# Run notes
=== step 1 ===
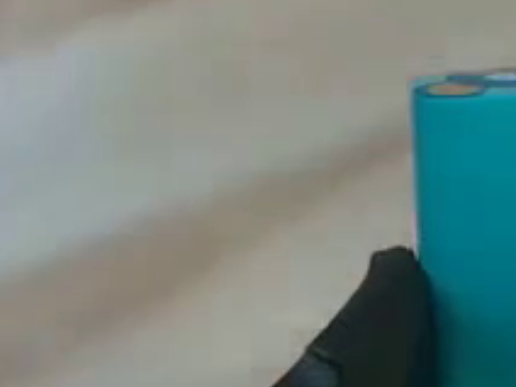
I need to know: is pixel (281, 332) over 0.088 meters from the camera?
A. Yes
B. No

A.

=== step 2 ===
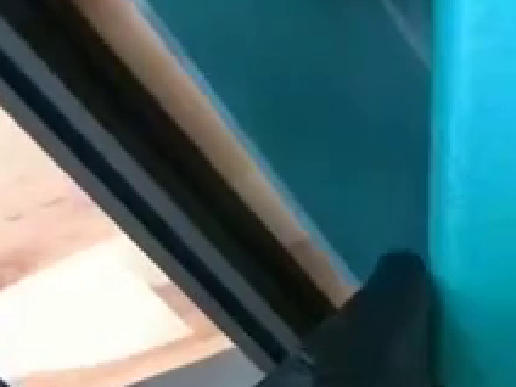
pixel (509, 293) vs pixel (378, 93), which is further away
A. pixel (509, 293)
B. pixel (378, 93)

B.

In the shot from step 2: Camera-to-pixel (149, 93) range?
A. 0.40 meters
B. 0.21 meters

B.

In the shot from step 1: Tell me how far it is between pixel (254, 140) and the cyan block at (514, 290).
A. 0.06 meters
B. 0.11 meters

B.

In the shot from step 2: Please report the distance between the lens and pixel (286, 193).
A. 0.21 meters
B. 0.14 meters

B.

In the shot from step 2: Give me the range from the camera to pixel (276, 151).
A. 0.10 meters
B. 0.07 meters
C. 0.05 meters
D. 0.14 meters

D.

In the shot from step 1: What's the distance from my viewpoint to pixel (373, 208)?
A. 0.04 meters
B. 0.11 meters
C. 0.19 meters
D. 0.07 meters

C.

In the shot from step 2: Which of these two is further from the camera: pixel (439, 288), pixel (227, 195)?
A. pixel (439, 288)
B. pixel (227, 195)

B.

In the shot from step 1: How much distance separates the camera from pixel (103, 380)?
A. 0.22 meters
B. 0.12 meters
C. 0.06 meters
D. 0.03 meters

A.

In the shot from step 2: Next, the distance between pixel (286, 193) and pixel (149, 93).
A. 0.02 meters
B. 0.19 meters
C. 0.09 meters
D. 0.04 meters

C.

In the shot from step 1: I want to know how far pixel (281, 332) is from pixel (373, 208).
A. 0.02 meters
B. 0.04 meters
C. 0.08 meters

B.

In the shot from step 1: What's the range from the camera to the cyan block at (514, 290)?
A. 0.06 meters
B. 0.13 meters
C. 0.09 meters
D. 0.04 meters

C.

